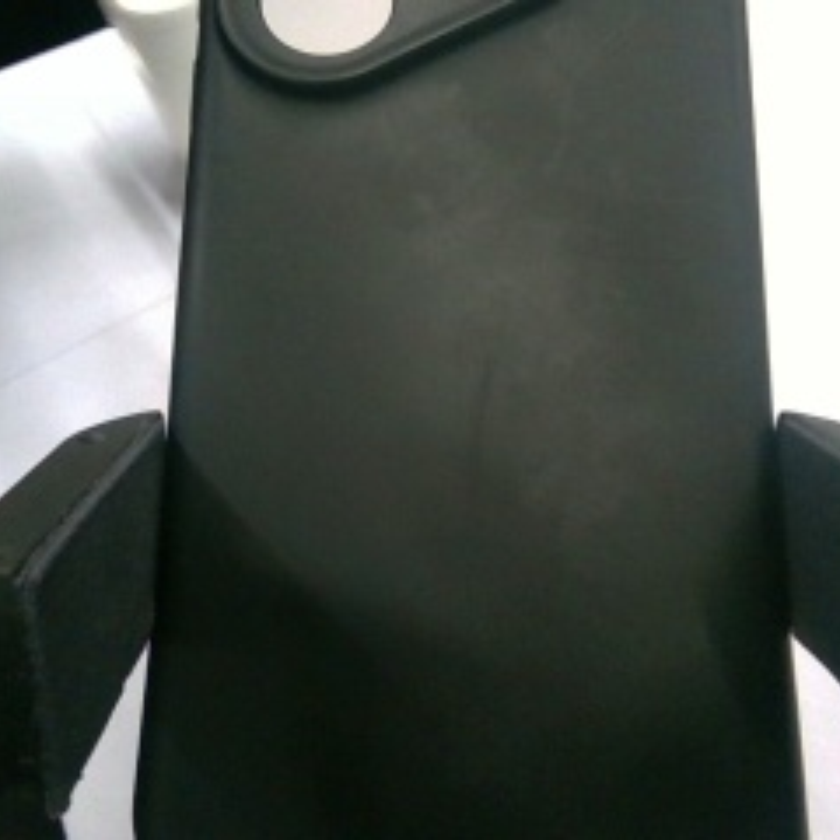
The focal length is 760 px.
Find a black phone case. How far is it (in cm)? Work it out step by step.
Position in the image: (470, 638)
Opposite edges: (173, 420), (771, 420)
Apparent size = 771 − 173 = 598 px
Physical size ≈ 6.6 cm
Depth = focal length × physical size / apparent size = 760 × 6.6 / 598 = 8.4 cm
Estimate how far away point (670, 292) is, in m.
0.084
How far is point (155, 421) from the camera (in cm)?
8.4
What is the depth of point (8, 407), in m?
0.289
